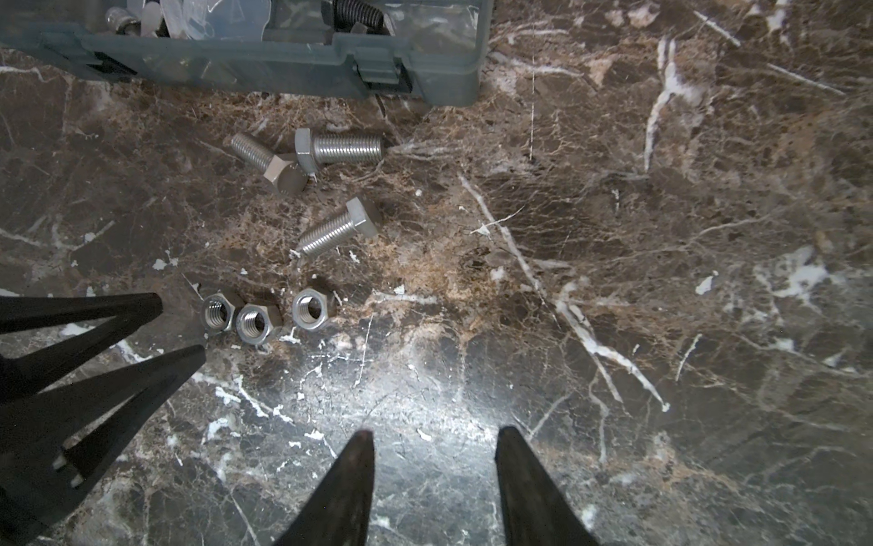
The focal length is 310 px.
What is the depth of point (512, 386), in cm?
18.5
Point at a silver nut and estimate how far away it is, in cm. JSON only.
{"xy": [219, 308], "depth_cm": 20.7}
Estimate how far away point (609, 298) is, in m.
0.18
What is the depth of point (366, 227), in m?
0.18
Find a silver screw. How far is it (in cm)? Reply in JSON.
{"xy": [280, 169], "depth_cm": 18.1}
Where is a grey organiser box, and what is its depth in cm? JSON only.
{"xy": [95, 52], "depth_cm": 18.1}
